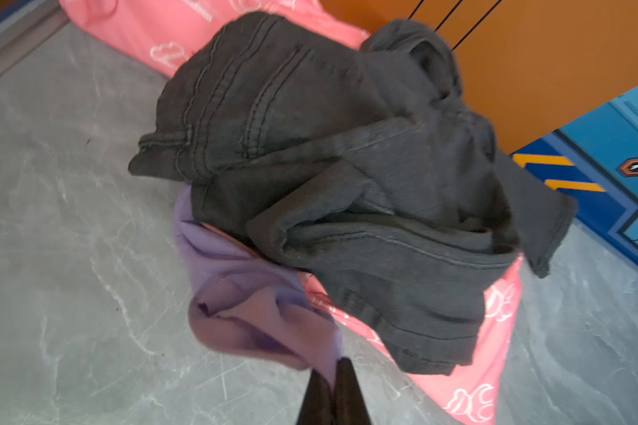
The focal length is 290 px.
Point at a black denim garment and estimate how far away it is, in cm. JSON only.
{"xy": [336, 156], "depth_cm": 18.9}
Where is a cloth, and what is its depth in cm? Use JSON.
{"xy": [155, 7], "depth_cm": 27.5}
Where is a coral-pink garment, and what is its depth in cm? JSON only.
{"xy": [464, 391], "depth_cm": 29.9}
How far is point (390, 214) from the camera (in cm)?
20.1
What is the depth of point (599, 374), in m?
0.445
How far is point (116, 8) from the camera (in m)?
0.262
